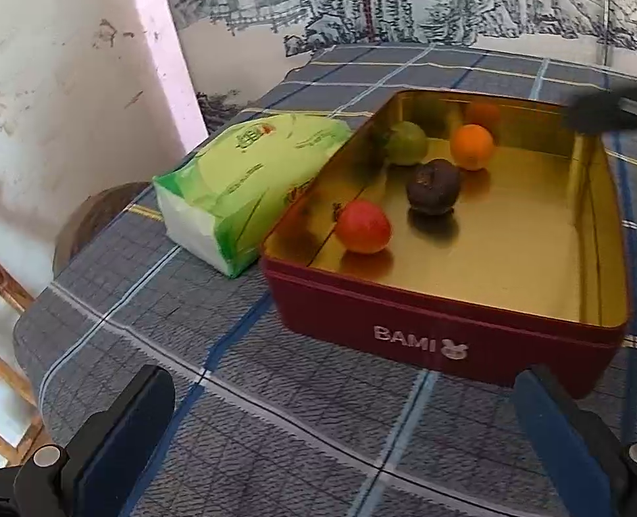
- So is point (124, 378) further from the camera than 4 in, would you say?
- yes
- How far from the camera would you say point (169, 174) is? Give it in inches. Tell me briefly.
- The range from the camera to point (169, 174) is 10.6 in.
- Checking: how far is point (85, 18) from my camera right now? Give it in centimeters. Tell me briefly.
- Point (85, 18) sits 70.5 cm from the camera.
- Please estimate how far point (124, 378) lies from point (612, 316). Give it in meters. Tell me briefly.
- The estimated distance from point (612, 316) to point (124, 378) is 0.260 m.
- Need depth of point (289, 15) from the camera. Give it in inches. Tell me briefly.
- From where the picture was taken, point (289, 15) is about 30.1 in away.
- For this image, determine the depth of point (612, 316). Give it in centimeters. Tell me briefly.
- Point (612, 316) is at a depth of 15.1 cm.
